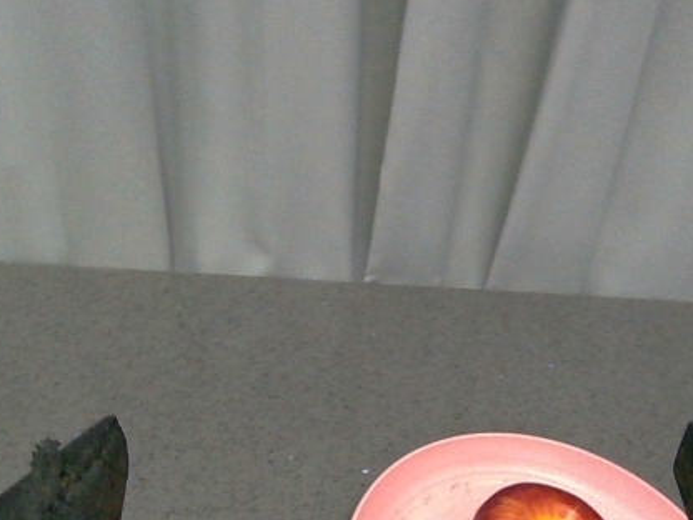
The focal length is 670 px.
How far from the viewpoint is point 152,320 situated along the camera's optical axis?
24.22 inches

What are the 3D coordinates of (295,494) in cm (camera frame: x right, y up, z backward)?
(-3.5, -16.1, -44.5)

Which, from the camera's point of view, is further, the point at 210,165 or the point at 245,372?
the point at 210,165

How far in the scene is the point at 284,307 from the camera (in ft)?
2.133

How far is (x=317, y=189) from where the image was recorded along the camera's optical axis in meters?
0.653

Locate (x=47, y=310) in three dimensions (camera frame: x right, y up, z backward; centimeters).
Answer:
(-28.2, -4.8, -61.7)

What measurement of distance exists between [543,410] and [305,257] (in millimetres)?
283

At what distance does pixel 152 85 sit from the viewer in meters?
0.614

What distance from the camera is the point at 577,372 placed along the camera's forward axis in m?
0.591

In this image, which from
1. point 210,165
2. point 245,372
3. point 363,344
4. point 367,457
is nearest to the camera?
point 367,457

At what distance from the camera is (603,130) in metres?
0.614

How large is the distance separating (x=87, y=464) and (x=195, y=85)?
0.573 meters

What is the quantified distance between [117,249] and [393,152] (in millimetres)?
301

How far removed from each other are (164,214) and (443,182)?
27.9 cm

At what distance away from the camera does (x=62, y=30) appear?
1.906 feet

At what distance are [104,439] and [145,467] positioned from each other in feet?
1.323

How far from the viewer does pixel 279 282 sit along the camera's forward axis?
2.266 feet

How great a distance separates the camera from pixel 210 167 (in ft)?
2.143

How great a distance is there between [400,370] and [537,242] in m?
0.208

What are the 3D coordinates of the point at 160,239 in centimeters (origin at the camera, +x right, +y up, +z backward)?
(-19.0, 2.1, -68.2)

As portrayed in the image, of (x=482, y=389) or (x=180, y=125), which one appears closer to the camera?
(x=482, y=389)

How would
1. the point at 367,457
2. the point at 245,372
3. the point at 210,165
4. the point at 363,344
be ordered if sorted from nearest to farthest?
the point at 367,457, the point at 245,372, the point at 363,344, the point at 210,165

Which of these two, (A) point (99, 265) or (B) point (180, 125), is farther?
(A) point (99, 265)
